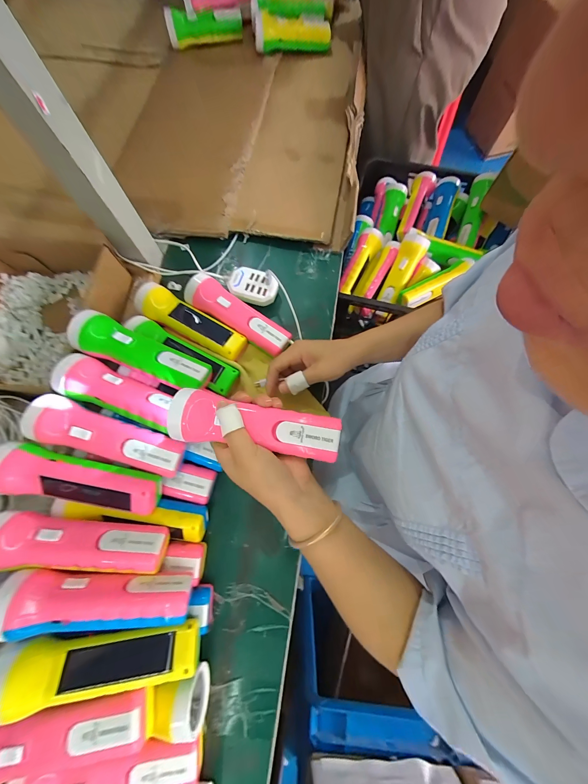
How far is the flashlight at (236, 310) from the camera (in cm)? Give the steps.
Endpoints: (188, 281), (284, 350)
Real span ≈ 17.2 cm
Apparent span = √((284 - 188)² + (350 - 281)²) = 118 px
Focal length ≈ 270 px
Depth = focal length × real span / apparent span = 270 × 17.2 / 118 = 39.4 cm
